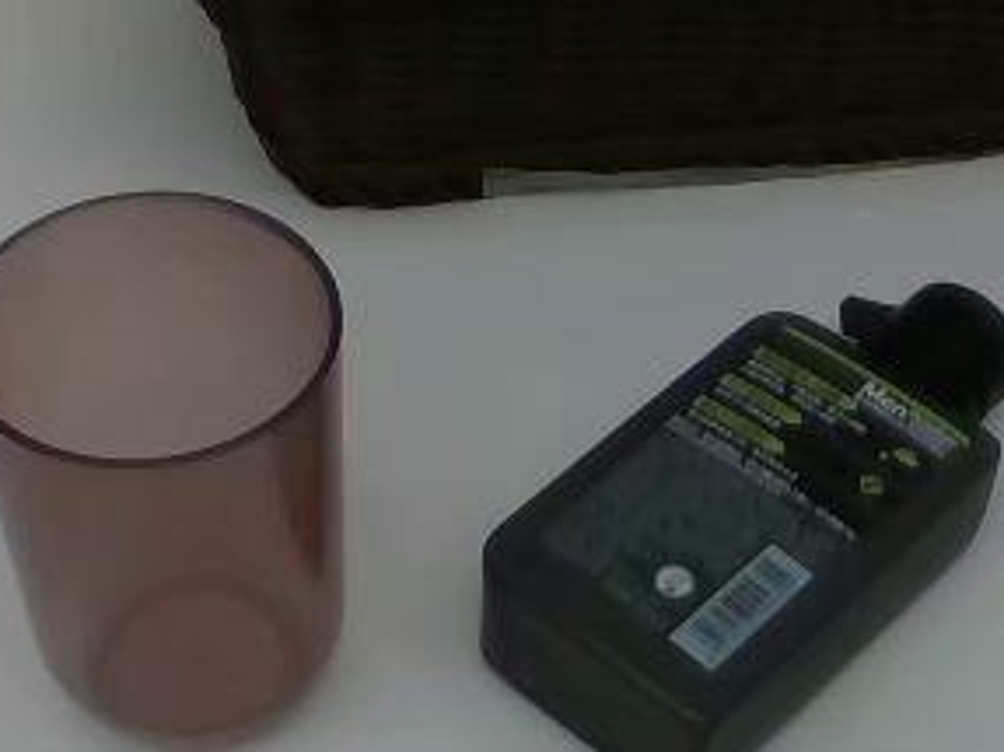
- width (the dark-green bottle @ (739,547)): 0.070 m
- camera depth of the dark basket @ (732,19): 0.499 m
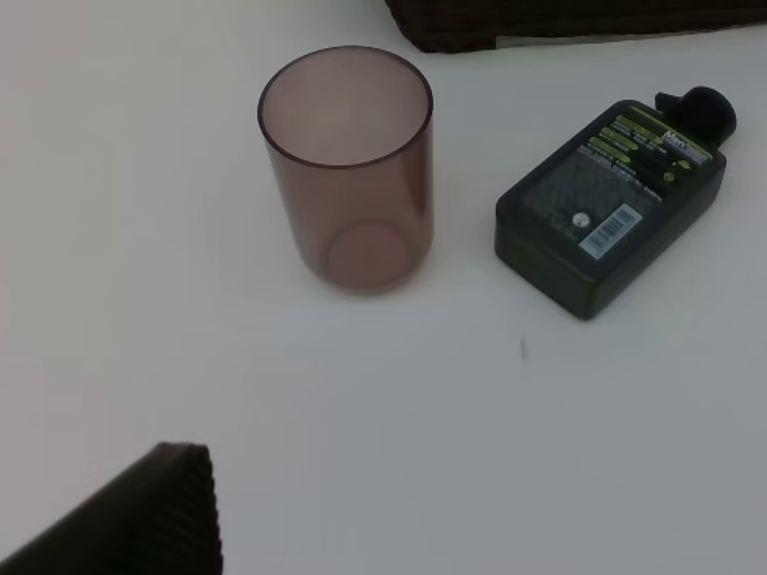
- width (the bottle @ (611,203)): 0.068 m
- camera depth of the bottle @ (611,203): 0.432 m
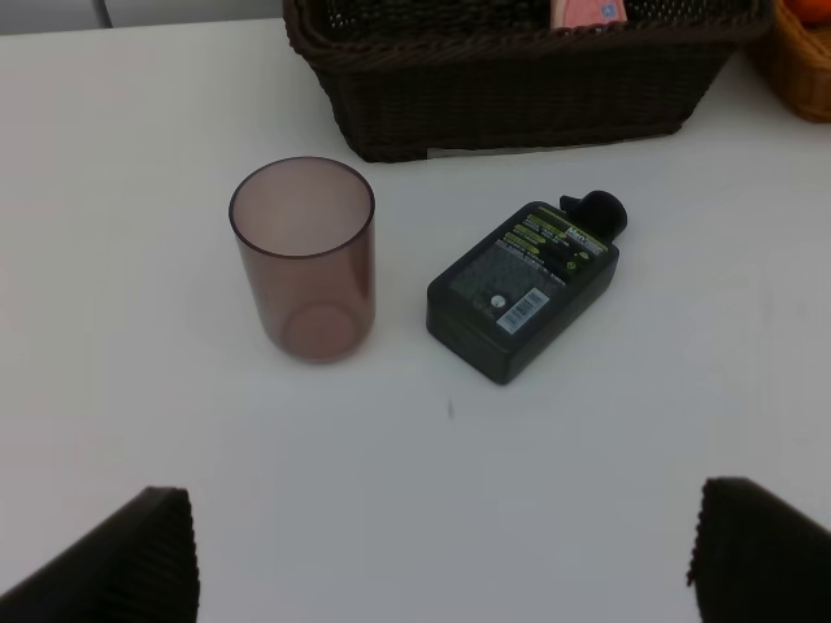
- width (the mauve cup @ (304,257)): 0.065 m
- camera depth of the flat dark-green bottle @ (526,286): 0.433 m
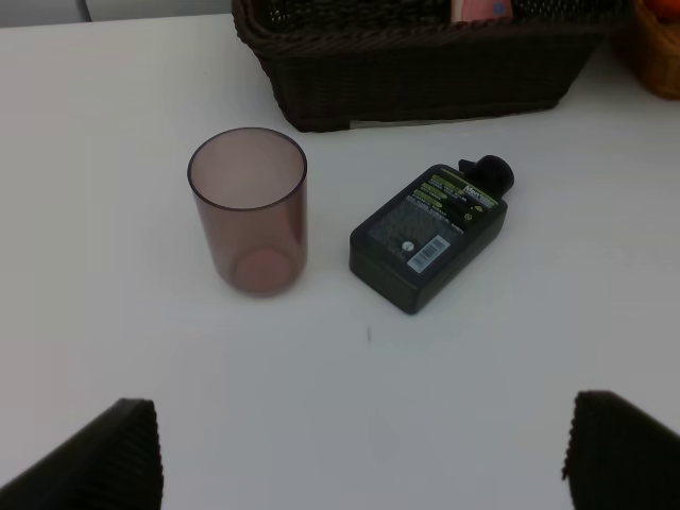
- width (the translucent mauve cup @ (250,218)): 0.065 m
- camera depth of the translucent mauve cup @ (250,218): 0.362 m
